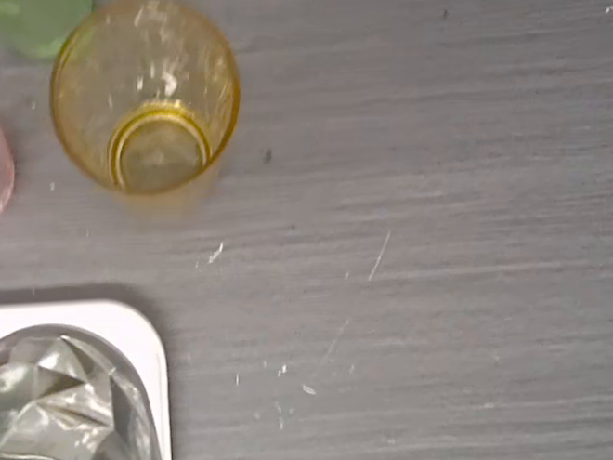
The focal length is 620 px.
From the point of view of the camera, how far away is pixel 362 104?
0.388m

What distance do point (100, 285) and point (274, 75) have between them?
155 millimetres

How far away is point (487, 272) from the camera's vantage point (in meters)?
0.375

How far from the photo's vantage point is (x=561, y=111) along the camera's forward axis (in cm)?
40.2

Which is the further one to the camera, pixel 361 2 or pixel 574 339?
pixel 361 2

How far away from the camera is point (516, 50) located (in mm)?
407

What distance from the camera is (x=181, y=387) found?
34.0 cm

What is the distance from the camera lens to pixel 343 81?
15.36 inches

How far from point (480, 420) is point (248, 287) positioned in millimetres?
148

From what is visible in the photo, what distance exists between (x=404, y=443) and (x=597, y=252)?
15.1 centimetres

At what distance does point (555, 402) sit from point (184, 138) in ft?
0.830

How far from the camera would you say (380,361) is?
1.170 ft

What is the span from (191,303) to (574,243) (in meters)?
0.222

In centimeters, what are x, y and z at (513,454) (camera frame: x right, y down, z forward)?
(11.2, 11.9, 35.5)

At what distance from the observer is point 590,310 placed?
378 millimetres

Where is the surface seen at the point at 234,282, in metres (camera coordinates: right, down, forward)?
(-0.044, 0.030, 0.356)

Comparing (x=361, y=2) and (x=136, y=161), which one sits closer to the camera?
(x=136, y=161)

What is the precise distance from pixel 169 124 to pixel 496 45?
19.9cm

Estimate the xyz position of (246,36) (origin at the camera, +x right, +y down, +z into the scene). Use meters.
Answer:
(-0.040, -0.105, 0.389)

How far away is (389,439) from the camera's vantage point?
1.142 ft
